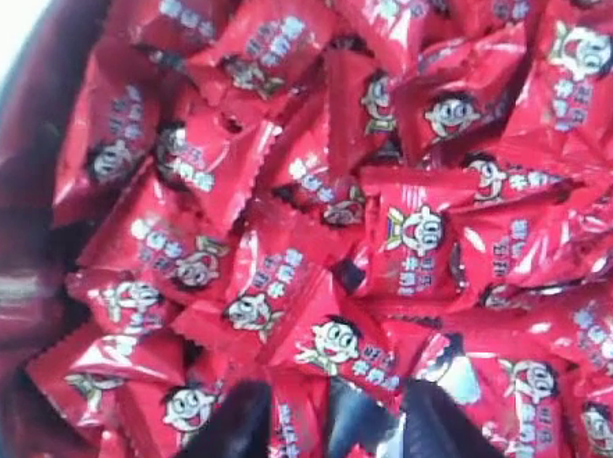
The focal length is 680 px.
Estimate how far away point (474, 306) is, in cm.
17.2
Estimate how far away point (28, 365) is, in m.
0.166
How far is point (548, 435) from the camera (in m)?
0.165
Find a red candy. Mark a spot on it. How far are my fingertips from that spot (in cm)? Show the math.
Where the fingertips would meet: pixel (337, 426), depth: about 12.0 cm
Red candy: pixel (110, 136), depth: about 16.2 cm
Ahead = object depth - fingertip depth = 16.2 - 12.0 = 4.2 cm
Right of the fingertips: about -5.4 cm
Down from the fingertips: about -5.7 cm
Distance = sqrt(ahead^2 + right^2 + down^2) = sqrt(4.2^2 + (-5.4)^2 + (-5.7)^2) = 8.9 cm
